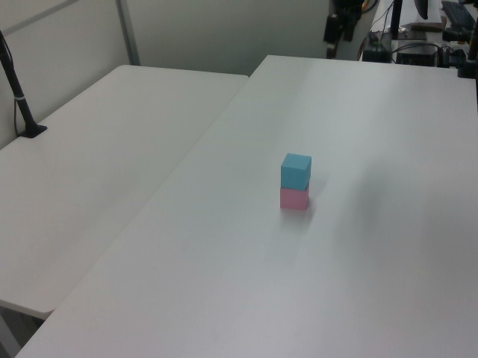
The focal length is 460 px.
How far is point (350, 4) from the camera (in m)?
0.970
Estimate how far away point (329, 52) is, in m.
1.040
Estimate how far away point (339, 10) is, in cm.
98.6
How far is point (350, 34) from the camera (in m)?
1.093
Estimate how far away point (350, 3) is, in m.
0.969
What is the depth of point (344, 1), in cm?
96.9
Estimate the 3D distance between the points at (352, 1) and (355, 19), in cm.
8.5
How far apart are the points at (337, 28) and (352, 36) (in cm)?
13.0
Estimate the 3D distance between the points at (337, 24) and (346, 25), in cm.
4.3
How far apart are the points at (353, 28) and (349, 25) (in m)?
0.012
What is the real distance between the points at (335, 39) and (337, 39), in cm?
1.4
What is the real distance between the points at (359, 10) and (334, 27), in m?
0.131
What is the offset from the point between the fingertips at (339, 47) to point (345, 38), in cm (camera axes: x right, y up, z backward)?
2.0, 2.9, -2.6
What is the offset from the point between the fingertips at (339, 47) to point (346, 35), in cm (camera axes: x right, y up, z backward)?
2.2, 3.4, -1.9
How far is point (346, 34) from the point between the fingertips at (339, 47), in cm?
4.6
